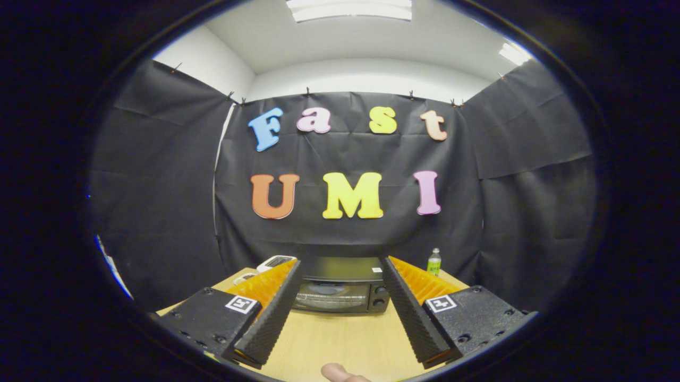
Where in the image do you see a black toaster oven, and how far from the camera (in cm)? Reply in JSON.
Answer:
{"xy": [341, 286], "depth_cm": 42.0}

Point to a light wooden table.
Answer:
[345, 339]

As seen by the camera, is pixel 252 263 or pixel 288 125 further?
pixel 288 125

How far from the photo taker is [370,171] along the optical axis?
1002mm

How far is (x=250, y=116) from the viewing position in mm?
1073

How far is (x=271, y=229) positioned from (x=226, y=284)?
0.446 meters

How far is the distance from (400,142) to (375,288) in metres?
0.975

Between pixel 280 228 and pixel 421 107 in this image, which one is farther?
pixel 421 107

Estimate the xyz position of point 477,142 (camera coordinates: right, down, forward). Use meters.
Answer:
(0.995, -0.473, 0.947)

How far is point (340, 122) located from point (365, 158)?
0.347 m

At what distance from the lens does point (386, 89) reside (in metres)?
1.165

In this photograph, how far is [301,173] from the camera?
987 millimetres

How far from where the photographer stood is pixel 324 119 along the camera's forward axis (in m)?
1.062

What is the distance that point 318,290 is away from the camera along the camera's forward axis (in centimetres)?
40.0

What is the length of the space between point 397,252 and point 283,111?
133.1 cm

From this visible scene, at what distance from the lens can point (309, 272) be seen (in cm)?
47.5

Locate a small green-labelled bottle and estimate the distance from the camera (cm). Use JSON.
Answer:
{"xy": [434, 262], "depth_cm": 61.9}

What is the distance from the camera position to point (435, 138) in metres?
1.029

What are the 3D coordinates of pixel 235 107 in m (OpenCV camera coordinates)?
(-0.921, -0.879, 1.061)

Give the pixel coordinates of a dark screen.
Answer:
(275,262)
